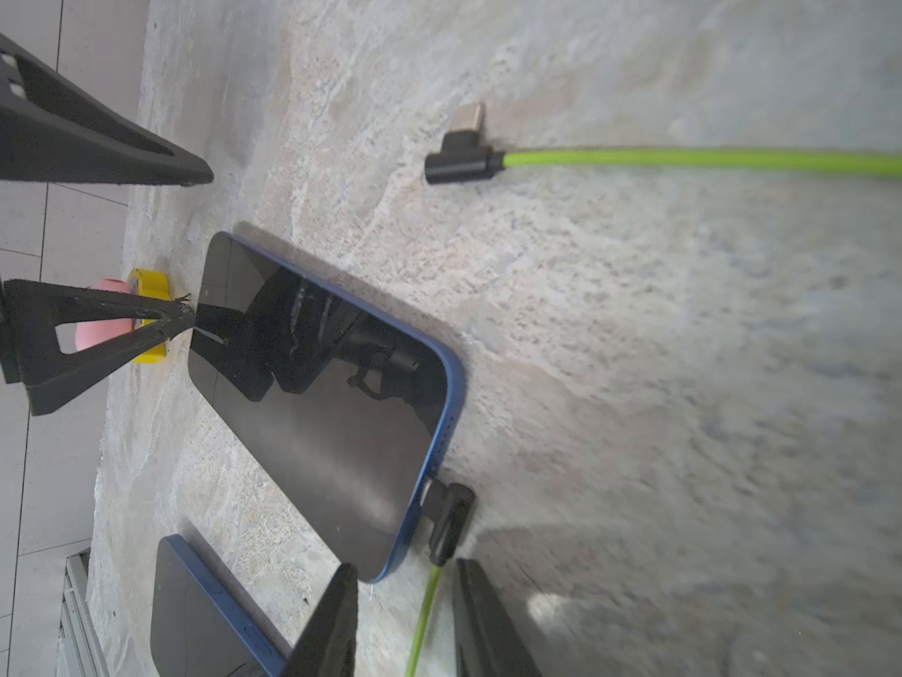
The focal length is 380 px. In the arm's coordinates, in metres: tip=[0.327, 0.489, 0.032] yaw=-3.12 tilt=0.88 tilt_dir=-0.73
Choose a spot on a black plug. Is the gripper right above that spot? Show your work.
Black plug: pixel (445, 517)
Where the gripper would land: (425, 581)
Offset right in the image ≈ 0.003 m
Offset up in the image ≈ 0.014 m
Image right, in the arm's axes = (cos(yaw), sin(yaw)) = (cos(-3.12), sin(-3.12)) = (-1.000, -0.022)
Image up, in the arm's axes = (-sin(yaw), cos(yaw)) = (0.022, -1.000)
Move = offset right × image right + offset up × image up = 0.003 × (-1.000, -0.022) + 0.014 × (0.022, -1.000) = (-0.003, -0.014) m
Goal = tip + move = (0.327, 0.489) + (-0.003, -0.014) = (0.324, 0.475) m
Length of the move = √((-0.003)² + (-0.014)²) = 0.014 m
Lined up (within 0.02 m)? 0.014 < 0.02, so yes
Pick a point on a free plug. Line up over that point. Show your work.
Free plug: pixel (460, 160)
Where the gripper would land: (425, 581)
Offset right in the image ≈ 0.012 m
Offset up in the image ≈ 0.098 m
Image right, in the arm's axes = (cos(yaw), sin(yaw)) = (cos(-3.12), sin(-3.12)) = (-1.000, -0.022)
Image up, in the arm's axes = (-sin(yaw), cos(yaw)) = (0.022, -1.000)
Move = offset right × image right + offset up × image up = 0.012 × (-1.000, -0.022) + 0.098 × (0.022, -1.000) = (-0.010, -0.098) m
Goal = tip + move = (0.327, 0.489) + (-0.010, -0.098) = (0.317, 0.391) m
Length of the move = √((-0.010)² + (-0.098)²) = 0.099 m
Lined up before the move (within 0.02 m)? 0.099 ≥ 0.02, so no
